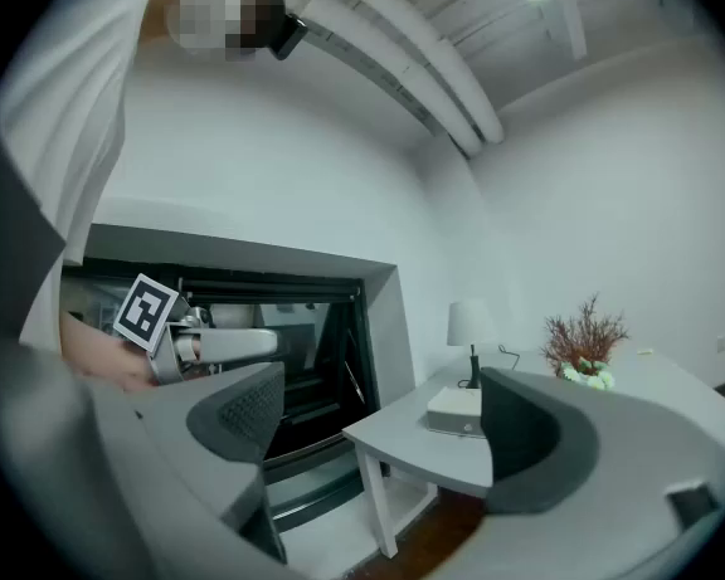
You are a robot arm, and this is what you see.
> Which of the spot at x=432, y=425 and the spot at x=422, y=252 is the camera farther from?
the spot at x=422, y=252
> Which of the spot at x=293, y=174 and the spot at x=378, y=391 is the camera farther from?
the spot at x=378, y=391
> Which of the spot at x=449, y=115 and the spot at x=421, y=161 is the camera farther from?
the spot at x=421, y=161
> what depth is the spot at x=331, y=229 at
29.8 inches
